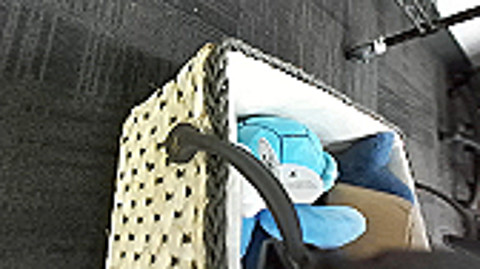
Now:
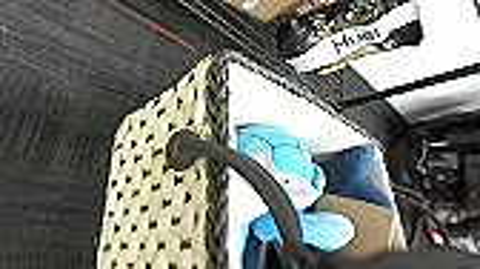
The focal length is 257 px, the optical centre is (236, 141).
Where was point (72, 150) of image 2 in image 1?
[100, 67]
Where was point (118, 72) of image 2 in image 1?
out of view
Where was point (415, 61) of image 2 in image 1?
out of view
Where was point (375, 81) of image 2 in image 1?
[448, 10]
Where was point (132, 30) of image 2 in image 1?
out of view
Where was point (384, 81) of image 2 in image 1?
[459, 9]
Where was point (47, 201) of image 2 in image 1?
[74, 137]
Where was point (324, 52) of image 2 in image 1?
out of view
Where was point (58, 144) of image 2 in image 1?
[81, 59]
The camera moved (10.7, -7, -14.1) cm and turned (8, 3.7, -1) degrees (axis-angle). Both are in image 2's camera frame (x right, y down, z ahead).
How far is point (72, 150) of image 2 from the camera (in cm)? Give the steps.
Match in image 1: (100, 67)
Lens distortion: small
Corrected for the turn = (100, 67) rotated by (-8, -3.7, 1) degrees = (84, 100)
Disparity in y = 100 - 150 = -50 px
Pixels from centre = 100 - 141 = -41 px
Depth = (focal length · move down - pixels from centre · move ahead) / disparity = (257 · (-7) - (-41) · (-14.1)) / (-50) = (-1799 - 578.1) / (-50) = -2377.1 / (-50) = 47.5 cm
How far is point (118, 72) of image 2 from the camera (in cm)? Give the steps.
Match in image 1: out of view, so can't triangulate
Depth by eye ≈ 57.1 cm
